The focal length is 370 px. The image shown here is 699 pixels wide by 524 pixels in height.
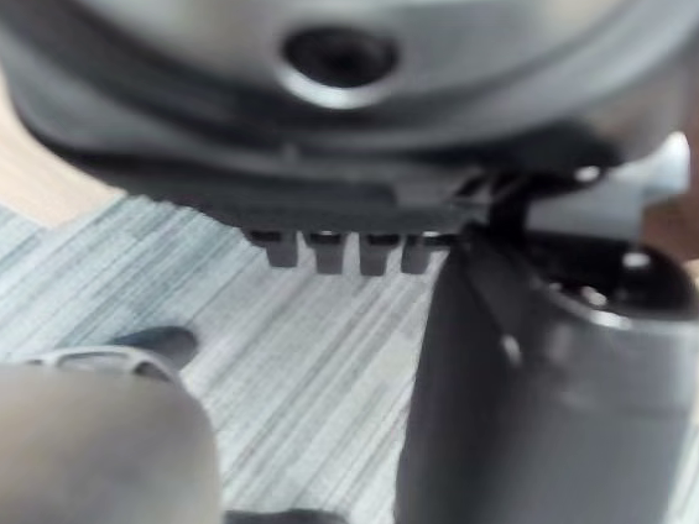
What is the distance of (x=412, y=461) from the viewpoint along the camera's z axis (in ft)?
0.20

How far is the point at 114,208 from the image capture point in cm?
55.6

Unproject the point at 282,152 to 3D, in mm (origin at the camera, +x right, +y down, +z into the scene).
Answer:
(-9, -15, 52)

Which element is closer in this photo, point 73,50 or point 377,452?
point 73,50

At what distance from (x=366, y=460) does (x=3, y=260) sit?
1.958ft

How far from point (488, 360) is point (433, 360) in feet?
0.04

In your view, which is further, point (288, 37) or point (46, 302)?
point (46, 302)

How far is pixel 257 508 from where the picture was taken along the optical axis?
0.55m

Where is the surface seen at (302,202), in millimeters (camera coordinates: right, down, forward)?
(-8, -10, 63)

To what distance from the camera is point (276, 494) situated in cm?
55.6

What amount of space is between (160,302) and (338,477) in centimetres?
38.5

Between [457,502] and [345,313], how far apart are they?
1.858 feet

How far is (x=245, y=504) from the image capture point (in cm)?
54.6

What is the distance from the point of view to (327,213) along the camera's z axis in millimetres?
69

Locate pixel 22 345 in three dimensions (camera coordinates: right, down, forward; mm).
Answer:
(-429, 110, 500)

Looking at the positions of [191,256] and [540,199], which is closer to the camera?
[540,199]

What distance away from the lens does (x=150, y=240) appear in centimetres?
56.0

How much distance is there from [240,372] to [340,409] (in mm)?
170

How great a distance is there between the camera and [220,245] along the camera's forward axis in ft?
1.91

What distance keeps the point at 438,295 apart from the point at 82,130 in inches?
2.30

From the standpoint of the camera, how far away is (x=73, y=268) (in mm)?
532
